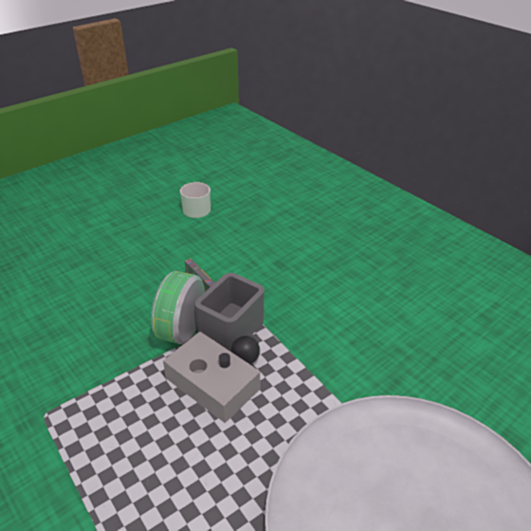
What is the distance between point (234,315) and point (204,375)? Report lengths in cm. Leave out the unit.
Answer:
8.1
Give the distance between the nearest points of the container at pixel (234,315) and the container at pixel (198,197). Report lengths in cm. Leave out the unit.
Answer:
21.2
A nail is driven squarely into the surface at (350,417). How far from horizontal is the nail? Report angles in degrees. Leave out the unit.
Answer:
68
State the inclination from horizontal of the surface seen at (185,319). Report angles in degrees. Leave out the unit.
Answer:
90
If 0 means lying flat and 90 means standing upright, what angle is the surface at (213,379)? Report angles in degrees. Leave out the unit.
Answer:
0
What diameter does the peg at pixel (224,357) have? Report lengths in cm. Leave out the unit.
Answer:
1.3
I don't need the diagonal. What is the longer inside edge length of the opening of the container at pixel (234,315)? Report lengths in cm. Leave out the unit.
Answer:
6.2
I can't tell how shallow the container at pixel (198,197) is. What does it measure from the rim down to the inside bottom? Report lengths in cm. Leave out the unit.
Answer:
3.5
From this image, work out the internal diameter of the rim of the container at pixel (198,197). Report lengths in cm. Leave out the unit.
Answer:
4.5
